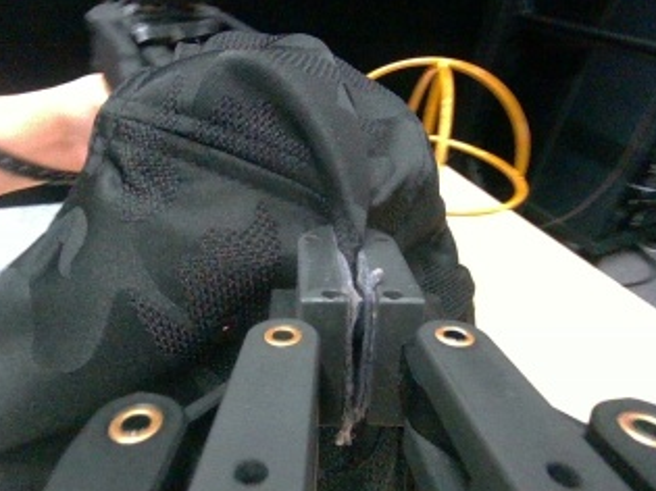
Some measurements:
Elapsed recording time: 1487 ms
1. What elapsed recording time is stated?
1487 ms
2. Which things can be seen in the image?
The image shows a dark gripper, black camouflage-patterned fabric, a looped yellow object, a pale surface and part of a person's arm.
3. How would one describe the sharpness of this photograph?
Somewhat soft and grainy
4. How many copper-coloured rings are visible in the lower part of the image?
Four
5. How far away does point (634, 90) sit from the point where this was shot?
1406 millimeters
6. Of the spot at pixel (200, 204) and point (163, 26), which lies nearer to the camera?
the spot at pixel (200, 204)
